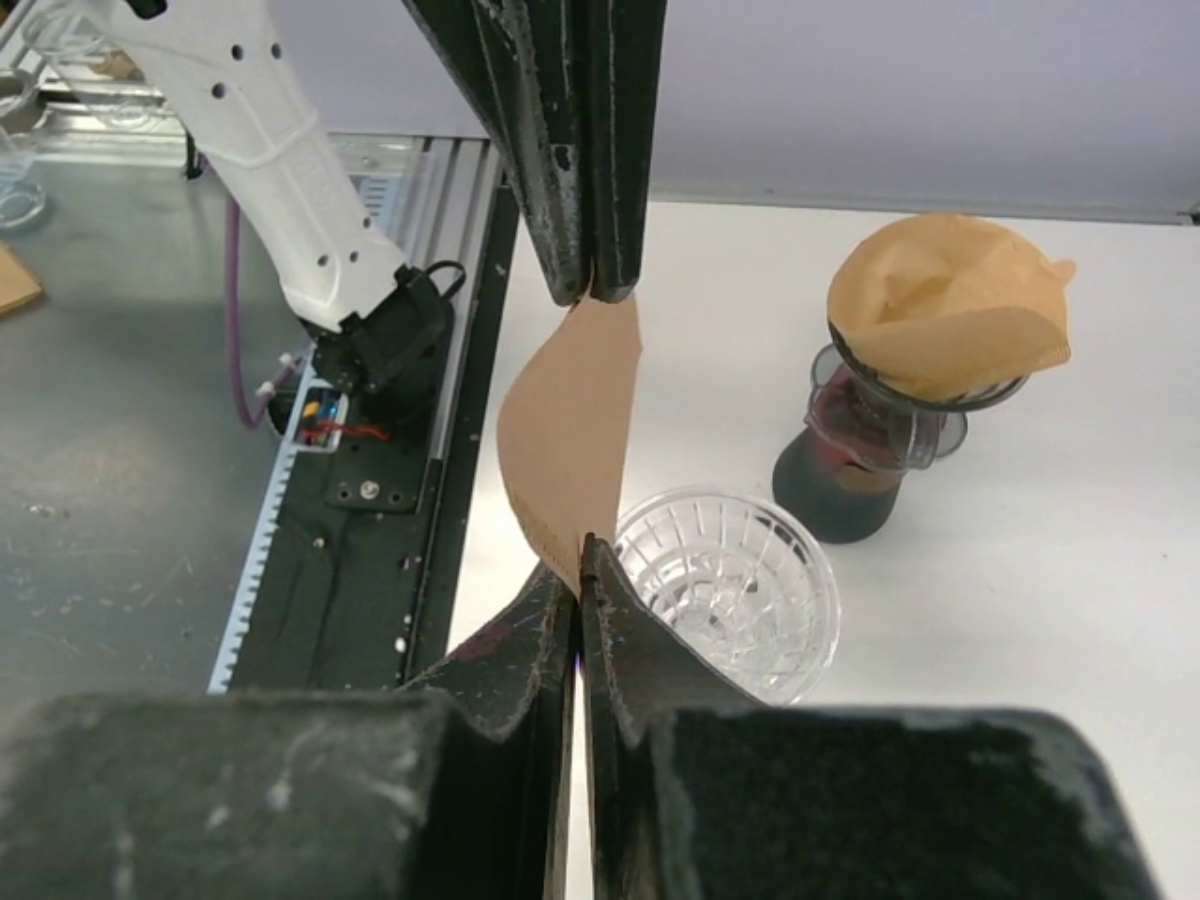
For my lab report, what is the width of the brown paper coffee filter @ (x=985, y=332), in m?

Roughly 0.107 metres.

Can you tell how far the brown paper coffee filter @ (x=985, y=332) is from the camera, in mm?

It's 341 millimetres away.

